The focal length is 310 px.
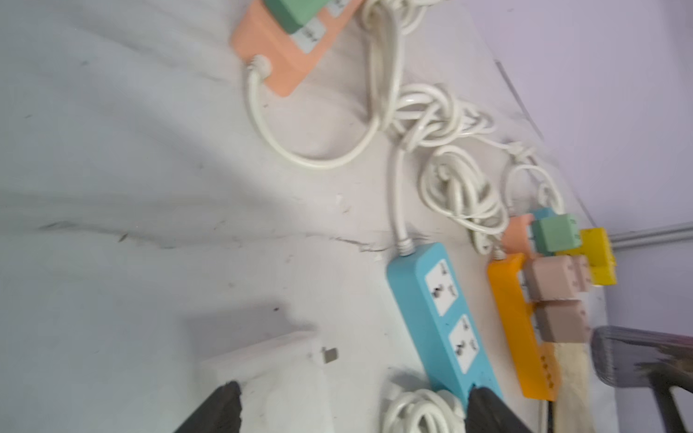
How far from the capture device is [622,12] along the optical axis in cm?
43.0

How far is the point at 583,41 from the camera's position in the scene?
0.470 m

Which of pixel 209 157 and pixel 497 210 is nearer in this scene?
pixel 209 157

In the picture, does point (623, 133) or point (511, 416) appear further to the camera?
point (623, 133)

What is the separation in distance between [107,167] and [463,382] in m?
0.267

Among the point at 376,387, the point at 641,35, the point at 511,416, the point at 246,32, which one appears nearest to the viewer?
the point at 511,416

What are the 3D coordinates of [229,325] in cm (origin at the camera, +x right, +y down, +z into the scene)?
(-6.4, 5.6, 17.2)

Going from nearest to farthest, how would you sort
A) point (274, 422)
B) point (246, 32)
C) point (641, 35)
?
point (274, 422) → point (246, 32) → point (641, 35)

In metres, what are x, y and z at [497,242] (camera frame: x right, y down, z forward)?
(0.171, 0.028, 0.347)

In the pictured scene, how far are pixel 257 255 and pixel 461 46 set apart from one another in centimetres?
42.6

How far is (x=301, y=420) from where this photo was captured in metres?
0.153

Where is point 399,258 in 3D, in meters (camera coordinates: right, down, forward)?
(0.045, 0.034, 0.263)

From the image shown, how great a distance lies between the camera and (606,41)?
0.462m

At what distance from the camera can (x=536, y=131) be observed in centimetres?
61.0

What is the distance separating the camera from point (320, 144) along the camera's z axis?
242 millimetres

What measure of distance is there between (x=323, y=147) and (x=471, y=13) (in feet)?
1.338

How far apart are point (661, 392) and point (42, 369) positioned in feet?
1.173

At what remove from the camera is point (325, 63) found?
0.265 metres

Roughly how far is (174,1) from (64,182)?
0.388 feet

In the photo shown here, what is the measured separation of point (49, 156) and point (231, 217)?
0.080 m

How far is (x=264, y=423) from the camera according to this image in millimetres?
141

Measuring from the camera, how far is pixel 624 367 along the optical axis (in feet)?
1.784
